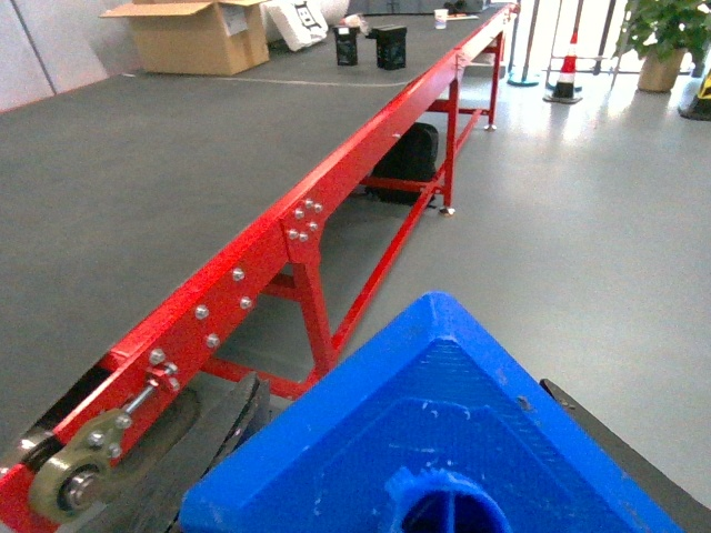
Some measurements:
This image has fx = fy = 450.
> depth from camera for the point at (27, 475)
About 42.7 cm
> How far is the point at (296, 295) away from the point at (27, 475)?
About 61.4 cm
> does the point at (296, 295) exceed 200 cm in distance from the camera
No
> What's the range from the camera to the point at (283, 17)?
About 196.6 cm
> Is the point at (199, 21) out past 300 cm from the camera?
No
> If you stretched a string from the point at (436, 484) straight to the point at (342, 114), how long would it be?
About 126.7 cm
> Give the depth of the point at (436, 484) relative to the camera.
About 6.0 cm
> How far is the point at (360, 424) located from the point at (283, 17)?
About 226.6 cm
